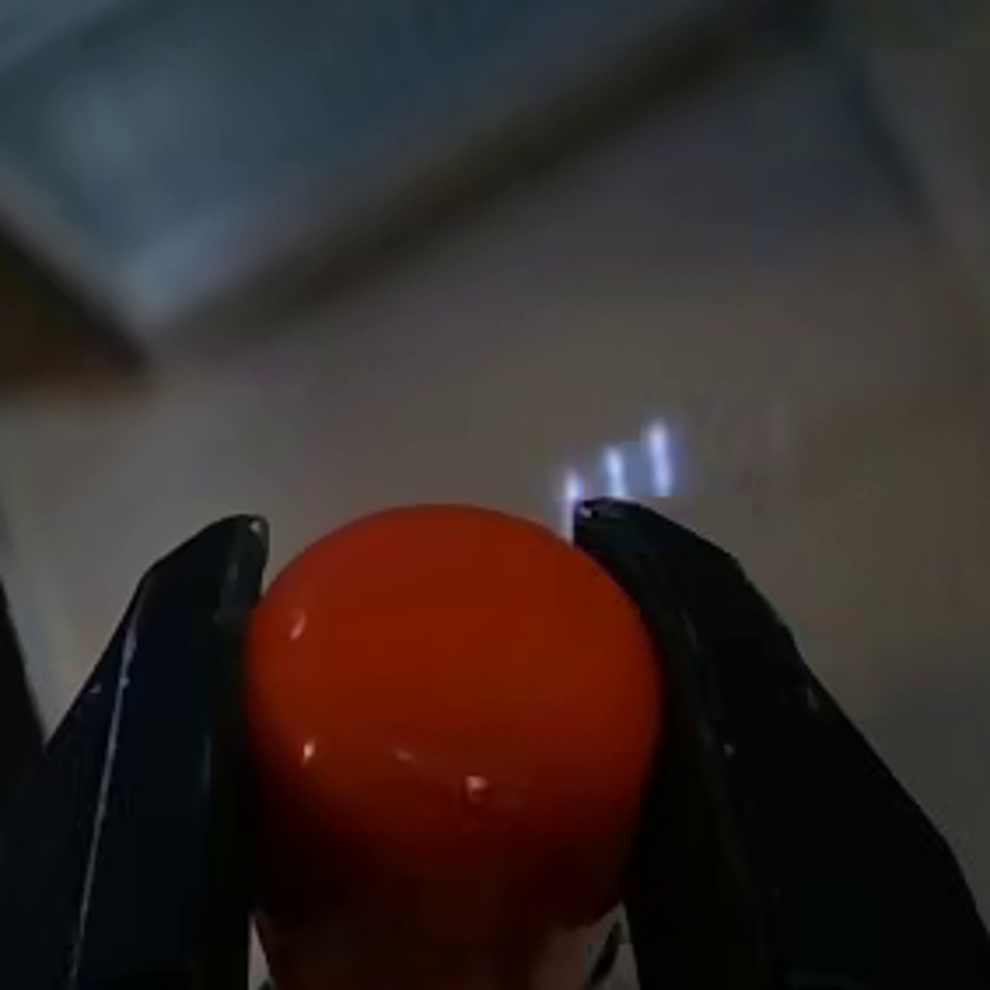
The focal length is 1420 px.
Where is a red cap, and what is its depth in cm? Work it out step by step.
Location: (456, 680)
Opposite edges: (264, 829), (634, 829)
Apparent size = 634 − 264 = 370 px
True size ≈ 2.1 cm
Depth = focal length × true size ÷ apparent size = 1420 × 2.1 ÷ 370 = 8.1 cm
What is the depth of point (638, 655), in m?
0.084
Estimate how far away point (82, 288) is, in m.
0.794
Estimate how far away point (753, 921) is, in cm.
7.0
